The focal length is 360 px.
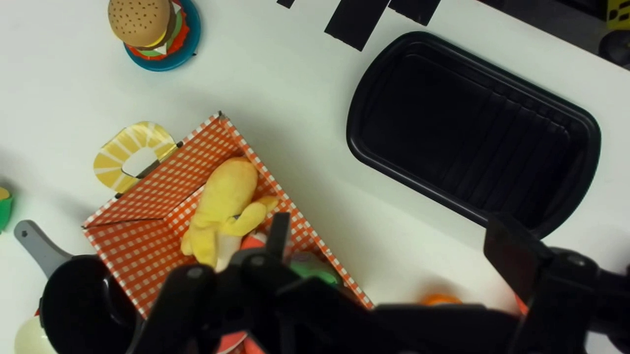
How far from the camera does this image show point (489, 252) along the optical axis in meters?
0.158

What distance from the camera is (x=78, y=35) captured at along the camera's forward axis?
18.08 inches

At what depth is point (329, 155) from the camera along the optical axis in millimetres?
425

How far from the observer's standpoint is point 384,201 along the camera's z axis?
41.8 centimetres

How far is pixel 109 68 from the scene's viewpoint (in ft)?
1.495

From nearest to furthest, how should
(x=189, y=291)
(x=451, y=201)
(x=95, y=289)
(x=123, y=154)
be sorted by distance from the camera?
(x=189, y=291) → (x=123, y=154) → (x=451, y=201) → (x=95, y=289)

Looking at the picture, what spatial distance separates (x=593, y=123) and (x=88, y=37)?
0.587 metres

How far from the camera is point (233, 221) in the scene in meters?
0.383

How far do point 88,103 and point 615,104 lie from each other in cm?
61.7

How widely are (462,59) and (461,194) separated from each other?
14.7cm

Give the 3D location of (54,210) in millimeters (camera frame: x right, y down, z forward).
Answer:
(-338, 42, 468)

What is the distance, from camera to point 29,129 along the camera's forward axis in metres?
0.469

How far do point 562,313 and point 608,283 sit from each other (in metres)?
0.042

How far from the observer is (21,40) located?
1.535 ft

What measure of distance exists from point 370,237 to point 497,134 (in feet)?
0.598

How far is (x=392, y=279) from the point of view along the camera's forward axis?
41.6cm

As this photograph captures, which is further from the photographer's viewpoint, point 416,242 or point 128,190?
point 416,242

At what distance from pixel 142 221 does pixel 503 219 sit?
1.263 feet

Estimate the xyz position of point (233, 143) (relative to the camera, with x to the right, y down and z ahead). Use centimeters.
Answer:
(-9.1, -3.9, 39.6)

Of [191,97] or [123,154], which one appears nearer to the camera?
[123,154]

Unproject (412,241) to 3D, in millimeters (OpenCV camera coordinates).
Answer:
(110, 72, 413)

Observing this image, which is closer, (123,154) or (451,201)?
(123,154)

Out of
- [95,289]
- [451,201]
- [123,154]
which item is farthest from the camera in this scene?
[95,289]
